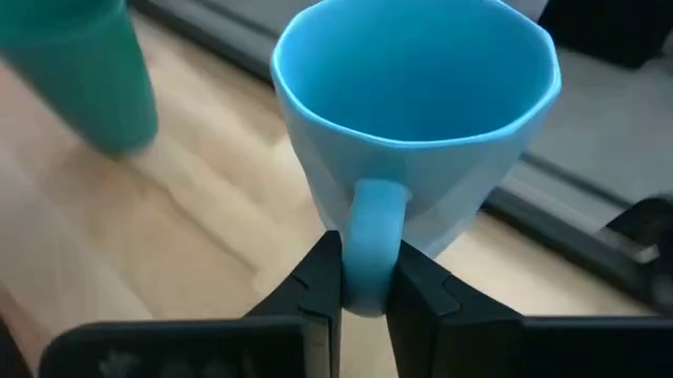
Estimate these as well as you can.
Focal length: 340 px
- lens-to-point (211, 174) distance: 0.254 metres
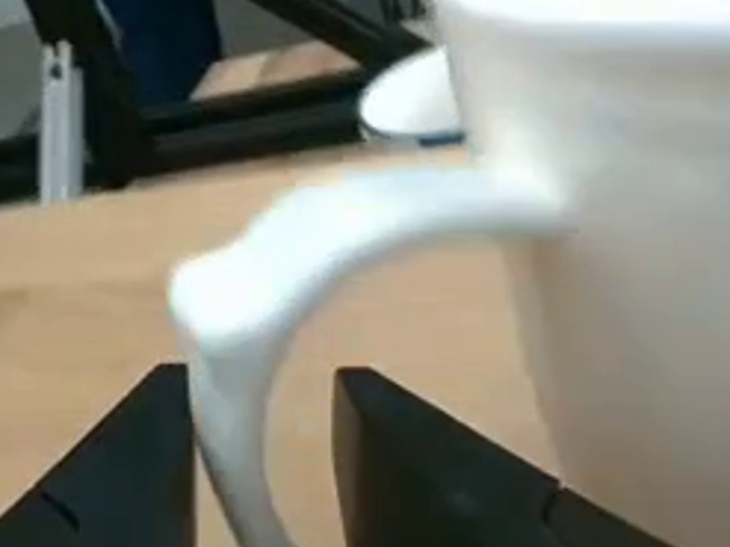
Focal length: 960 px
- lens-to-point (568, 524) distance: 0.075 metres
